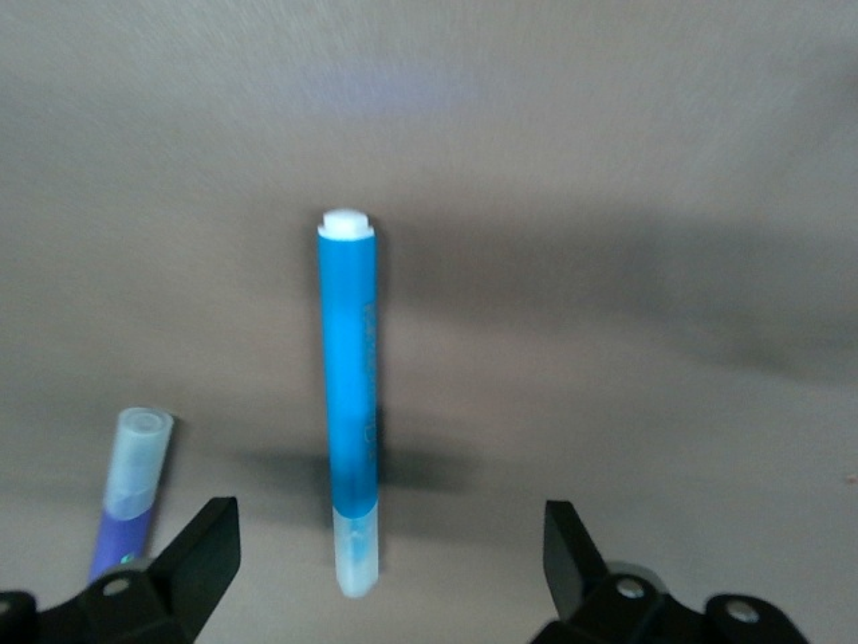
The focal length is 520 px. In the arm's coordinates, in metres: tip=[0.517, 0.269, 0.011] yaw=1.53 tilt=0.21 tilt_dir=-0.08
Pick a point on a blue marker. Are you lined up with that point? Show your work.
Blue marker: pixel (346, 235)
Going straight down, the gripper lands at: (400, 483)
Gap right in the picture ≈ -0.011 m
Gap up in the picture ≈ 0.088 m
Picture right, in the arm's axes = (cos(yaw), sin(yaw)) = (cos(1.53), sin(1.53)) = (0.041, 0.999)
Picture up, in the arm's axes = (-sin(yaw), cos(yaw)) = (-0.999, 0.041)
Move = gap right * picture right + gap up * picture up = -0.011 * (0.041, 0.999) + 0.088 * (-0.999, 0.041) = (-0.088, -0.007) m
Goal = tip + move = (0.517, 0.269) + (-0.088, -0.007) = (0.429, 0.262) m
Length of the move = sqrt((-0.088)^2 + (-0.007)^2) = 0.088 m
Lined up (within 0.02 m)? 0.088 >= 0.02, so no
